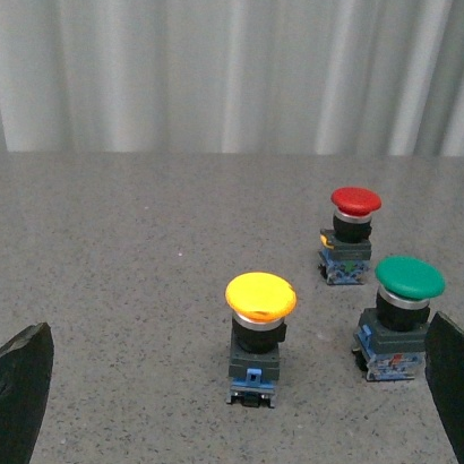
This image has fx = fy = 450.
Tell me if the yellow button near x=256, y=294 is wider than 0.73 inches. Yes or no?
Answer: yes
